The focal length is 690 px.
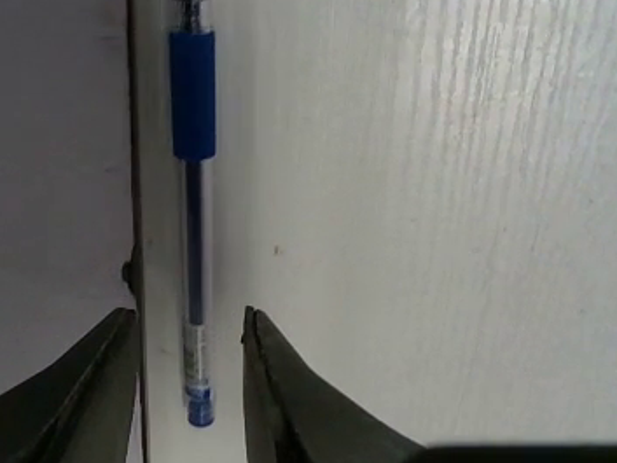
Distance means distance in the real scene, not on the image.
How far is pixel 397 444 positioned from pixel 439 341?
0.118 meters

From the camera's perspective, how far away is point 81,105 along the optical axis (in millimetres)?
159

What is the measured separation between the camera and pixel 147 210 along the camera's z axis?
173mm

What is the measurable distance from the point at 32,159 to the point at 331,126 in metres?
0.074

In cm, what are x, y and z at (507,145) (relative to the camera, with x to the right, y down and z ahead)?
(4.7, -2.0, 17.1)

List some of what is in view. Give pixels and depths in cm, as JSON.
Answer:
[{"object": "blue pen", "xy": [194, 170], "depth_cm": 16.8}]

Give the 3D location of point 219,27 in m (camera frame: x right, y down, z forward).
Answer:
(-0.020, -0.046, 0.155)

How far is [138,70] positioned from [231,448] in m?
0.119

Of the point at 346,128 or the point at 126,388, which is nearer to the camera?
the point at 126,388

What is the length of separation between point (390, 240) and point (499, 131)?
3.7cm

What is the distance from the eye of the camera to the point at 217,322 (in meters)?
0.190

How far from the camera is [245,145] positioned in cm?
16.8

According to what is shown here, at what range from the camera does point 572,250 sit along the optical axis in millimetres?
184

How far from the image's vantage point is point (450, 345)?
19.6 centimetres

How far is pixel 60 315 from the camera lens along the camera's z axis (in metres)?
0.185

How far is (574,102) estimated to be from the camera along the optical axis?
167 mm

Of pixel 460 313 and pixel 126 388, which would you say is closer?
pixel 126 388
